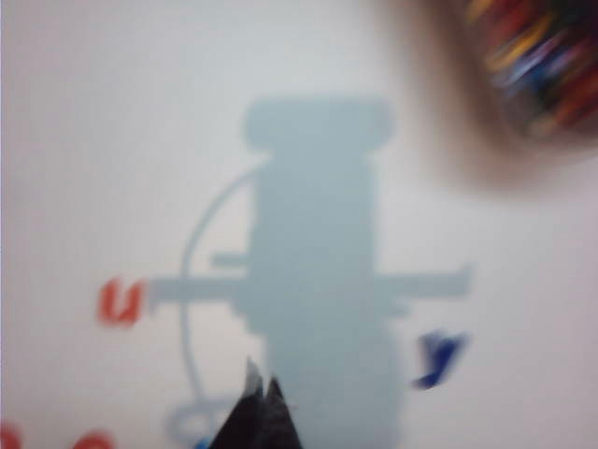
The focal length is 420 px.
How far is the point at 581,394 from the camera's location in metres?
0.28

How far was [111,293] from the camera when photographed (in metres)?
0.26

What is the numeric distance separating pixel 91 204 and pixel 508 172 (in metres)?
0.26

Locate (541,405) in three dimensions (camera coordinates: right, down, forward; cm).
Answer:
(15.4, 11.8, 27.6)

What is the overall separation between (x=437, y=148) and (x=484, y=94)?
43 mm

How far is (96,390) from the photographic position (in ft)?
0.85

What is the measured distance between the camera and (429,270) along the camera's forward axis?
269 mm

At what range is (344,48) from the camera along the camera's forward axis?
0.26 m

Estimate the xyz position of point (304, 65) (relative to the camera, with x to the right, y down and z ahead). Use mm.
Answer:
(0, -95, 257)

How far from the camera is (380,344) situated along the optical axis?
10.59 inches

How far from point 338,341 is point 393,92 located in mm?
158

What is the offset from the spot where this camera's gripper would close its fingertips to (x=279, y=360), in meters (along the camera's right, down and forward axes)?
(-0.006, 0.048, 0.170)

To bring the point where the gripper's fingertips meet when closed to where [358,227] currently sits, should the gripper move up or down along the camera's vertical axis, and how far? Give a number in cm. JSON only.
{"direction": "up", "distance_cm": 3.4}

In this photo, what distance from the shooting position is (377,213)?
10.44 inches

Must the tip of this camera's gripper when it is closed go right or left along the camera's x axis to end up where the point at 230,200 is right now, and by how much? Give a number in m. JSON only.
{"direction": "left", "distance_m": 0.036}

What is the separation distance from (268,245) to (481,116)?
6.06 inches

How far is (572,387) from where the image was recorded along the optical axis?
277mm

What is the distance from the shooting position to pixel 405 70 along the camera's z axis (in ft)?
0.85

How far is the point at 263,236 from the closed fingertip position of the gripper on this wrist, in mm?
170

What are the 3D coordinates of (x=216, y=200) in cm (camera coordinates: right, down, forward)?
(-5.4, -1.4, 26.0)

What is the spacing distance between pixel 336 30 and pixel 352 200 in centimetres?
10.2

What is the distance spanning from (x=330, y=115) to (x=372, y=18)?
0.204 feet
